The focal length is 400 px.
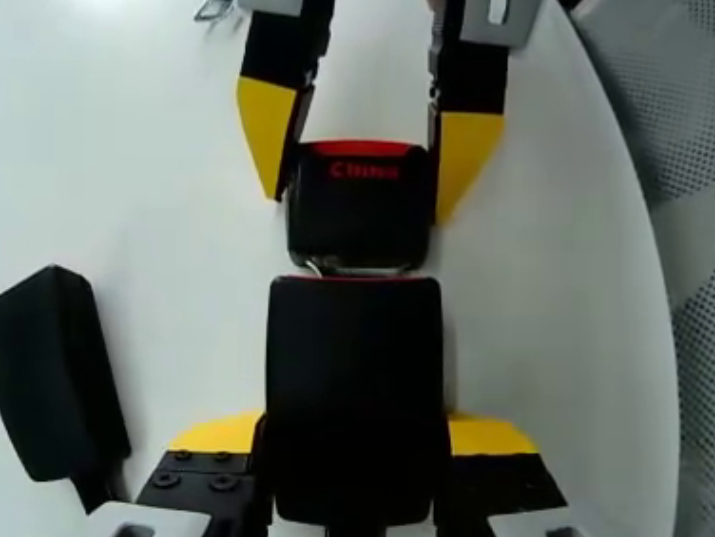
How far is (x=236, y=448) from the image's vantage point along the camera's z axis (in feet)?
0.28

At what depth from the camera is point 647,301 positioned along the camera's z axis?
0.14 meters

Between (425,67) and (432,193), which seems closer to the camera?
(432,193)

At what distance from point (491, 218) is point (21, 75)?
31.9 centimetres

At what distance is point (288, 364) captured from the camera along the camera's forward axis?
0.343 feet

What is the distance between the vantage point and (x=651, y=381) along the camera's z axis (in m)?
0.13

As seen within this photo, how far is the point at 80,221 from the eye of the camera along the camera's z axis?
0.493ft

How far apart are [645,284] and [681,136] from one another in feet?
0.37

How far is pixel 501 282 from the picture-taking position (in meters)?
0.14

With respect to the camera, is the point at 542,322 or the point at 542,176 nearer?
the point at 542,322

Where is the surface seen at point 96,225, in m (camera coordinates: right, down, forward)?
(-0.114, -0.016, 0.149)

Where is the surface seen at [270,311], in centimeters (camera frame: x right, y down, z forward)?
(-2.4, 1.2, 10.9)

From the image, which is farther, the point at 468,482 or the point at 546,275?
the point at 546,275

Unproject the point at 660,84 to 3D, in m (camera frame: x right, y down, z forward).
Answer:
(0.190, -0.106, 0.177)

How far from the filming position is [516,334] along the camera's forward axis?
0.445 ft

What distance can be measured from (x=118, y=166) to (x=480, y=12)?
0.538 feet

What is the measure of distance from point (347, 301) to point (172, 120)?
0.13m

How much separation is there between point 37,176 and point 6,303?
0.296ft

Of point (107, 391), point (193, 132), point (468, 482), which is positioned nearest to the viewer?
point (468, 482)

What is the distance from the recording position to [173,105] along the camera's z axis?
0.17 meters

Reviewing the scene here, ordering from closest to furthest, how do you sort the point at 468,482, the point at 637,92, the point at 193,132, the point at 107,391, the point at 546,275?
the point at 468,482
the point at 107,391
the point at 546,275
the point at 193,132
the point at 637,92

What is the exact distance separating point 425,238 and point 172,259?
0.10 m

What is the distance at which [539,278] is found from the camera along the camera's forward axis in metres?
0.14
